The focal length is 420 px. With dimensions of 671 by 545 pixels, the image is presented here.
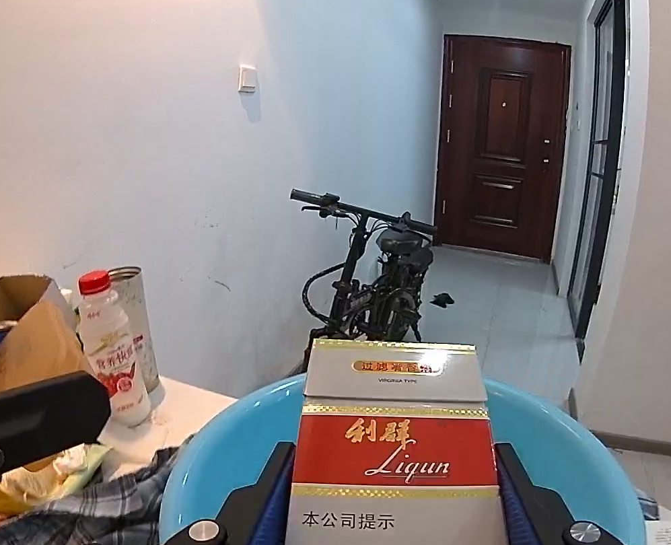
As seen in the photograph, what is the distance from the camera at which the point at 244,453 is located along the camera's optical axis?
0.284 m

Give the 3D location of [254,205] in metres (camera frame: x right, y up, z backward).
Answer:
(-0.285, 0.239, -1.425)

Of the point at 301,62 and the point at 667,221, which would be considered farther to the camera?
the point at 301,62

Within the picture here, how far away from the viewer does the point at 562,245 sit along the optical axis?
3101mm

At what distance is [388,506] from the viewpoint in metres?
0.087

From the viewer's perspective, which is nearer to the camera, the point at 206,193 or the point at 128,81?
the point at 128,81

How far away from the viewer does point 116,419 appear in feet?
1.433

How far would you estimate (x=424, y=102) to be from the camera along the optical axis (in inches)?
123.81

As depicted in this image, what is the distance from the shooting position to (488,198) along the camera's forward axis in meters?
3.687

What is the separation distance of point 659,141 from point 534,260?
2.871 metres

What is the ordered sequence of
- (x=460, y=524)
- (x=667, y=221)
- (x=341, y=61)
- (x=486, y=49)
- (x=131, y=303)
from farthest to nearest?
(x=486, y=49)
(x=341, y=61)
(x=667, y=221)
(x=131, y=303)
(x=460, y=524)

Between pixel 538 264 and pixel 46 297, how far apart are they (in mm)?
3896

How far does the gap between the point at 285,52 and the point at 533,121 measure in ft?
9.156

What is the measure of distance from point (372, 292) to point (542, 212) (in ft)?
8.679

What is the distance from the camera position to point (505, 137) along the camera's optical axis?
3467mm

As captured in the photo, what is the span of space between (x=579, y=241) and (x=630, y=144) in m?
1.620

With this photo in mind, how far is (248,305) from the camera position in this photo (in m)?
1.465

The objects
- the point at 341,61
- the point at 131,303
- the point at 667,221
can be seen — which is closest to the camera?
the point at 131,303

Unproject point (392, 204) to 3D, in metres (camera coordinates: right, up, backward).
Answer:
(0.375, 0.471, -2.785)

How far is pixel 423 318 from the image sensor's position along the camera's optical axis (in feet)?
8.103

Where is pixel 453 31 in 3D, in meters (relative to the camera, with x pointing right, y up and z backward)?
(1.012, 2.357, -3.363)

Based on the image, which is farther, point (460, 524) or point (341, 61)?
point (341, 61)

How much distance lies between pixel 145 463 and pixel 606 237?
236.6cm
